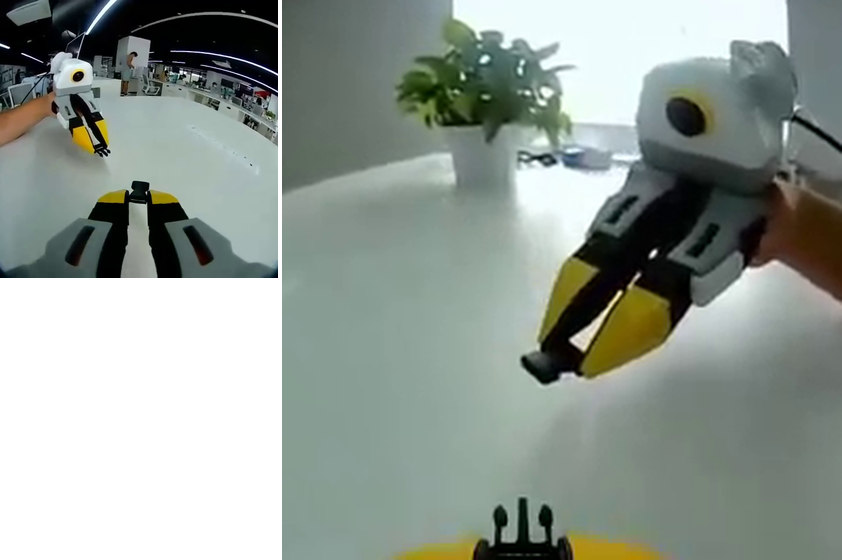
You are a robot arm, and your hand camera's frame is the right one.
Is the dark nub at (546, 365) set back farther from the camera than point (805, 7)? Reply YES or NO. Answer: NO.
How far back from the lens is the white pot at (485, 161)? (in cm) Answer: About 86 centimetres from the camera.
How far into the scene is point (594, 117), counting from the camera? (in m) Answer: Its depth is about 2.18 metres.
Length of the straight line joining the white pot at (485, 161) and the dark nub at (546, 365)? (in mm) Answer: Best guess: 734 millimetres.
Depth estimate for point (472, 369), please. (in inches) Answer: Approximately 10 inches.
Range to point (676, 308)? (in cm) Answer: 20 centimetres or so.
